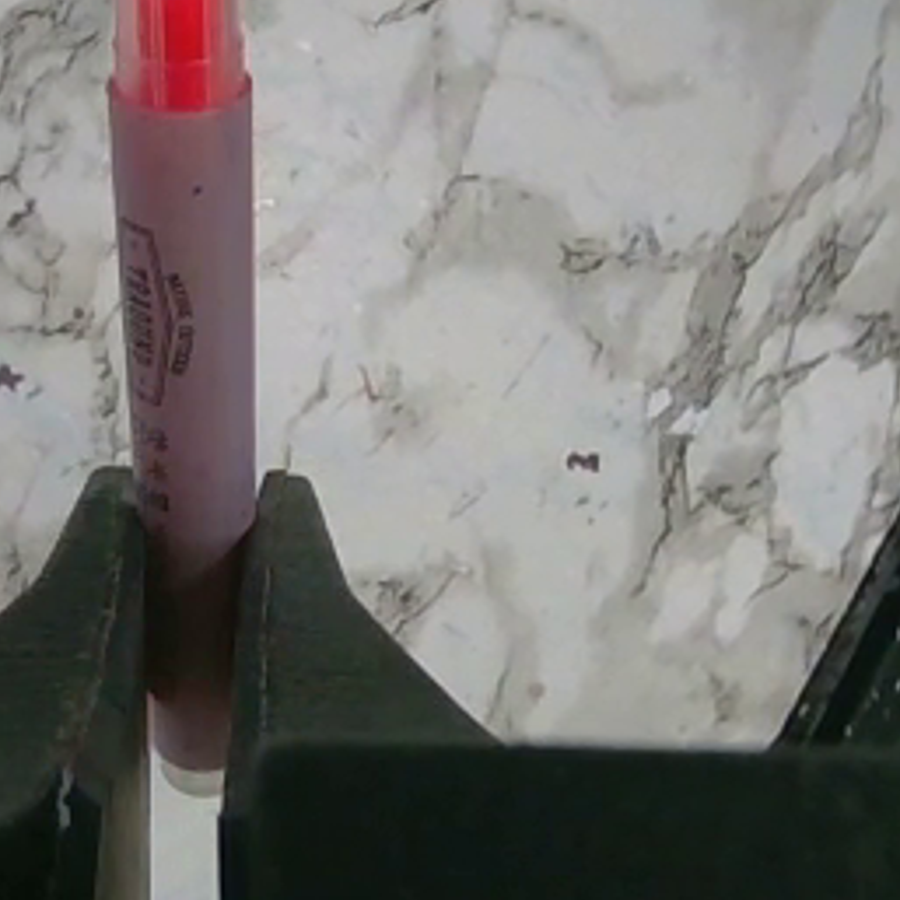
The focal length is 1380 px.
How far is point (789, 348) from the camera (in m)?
0.348
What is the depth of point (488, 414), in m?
0.307
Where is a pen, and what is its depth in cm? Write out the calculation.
Position in the image: (176, 61)
Edges: (119, 249), (249, 247)
Size in the image = √((249 − 119)² + (249 − 247)²) = 130 px
Real size ≈ 1.0 cm
Distance = focal length × real size ÷ size in the image = 1380 × 1.0 ÷ 130 = 10.6 cm
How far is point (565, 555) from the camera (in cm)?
31.6
